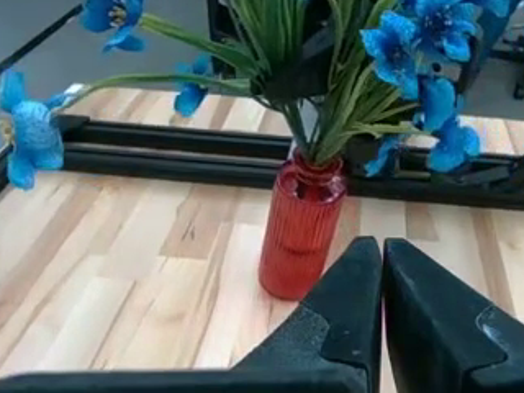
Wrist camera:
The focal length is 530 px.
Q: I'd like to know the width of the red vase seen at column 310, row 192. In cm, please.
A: 5.3
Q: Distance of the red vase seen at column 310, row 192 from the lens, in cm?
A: 37.9
